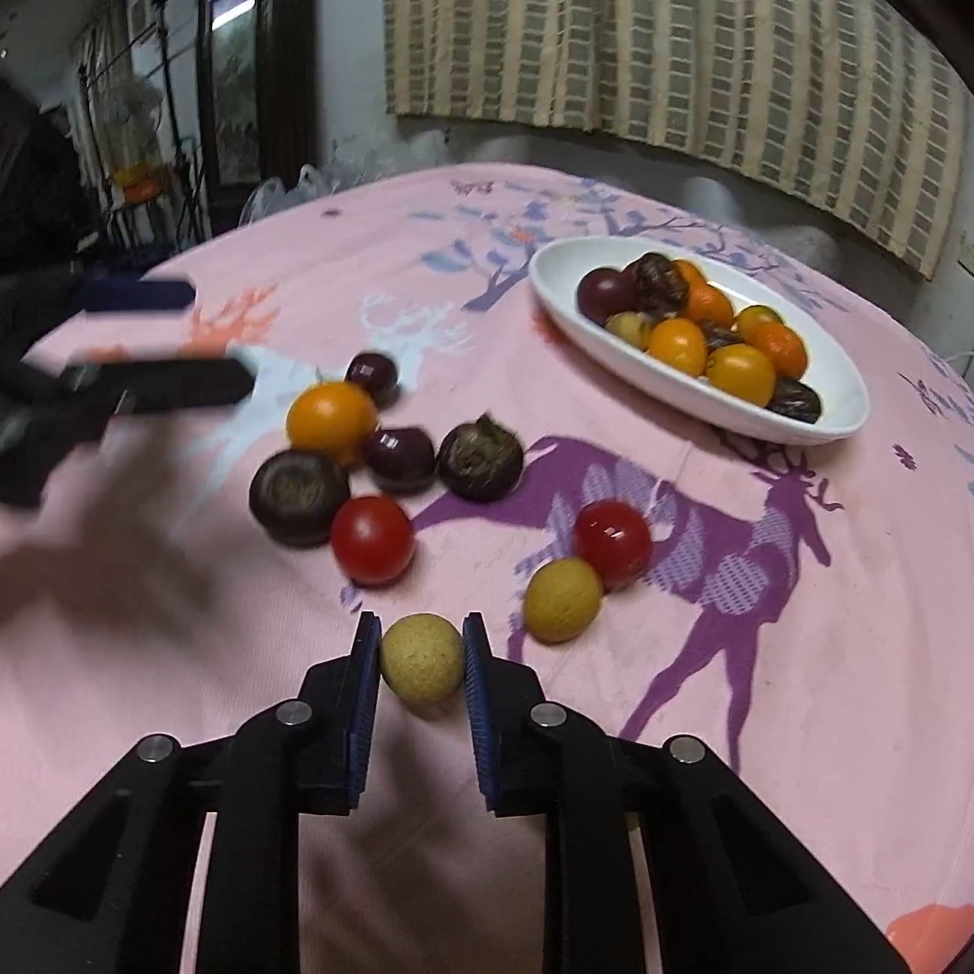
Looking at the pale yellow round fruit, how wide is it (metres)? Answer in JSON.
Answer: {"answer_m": 0.022}
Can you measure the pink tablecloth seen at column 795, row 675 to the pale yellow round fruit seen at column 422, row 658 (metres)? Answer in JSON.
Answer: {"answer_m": 0.147}
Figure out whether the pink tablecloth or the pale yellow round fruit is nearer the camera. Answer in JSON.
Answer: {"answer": "pale yellow round fruit"}
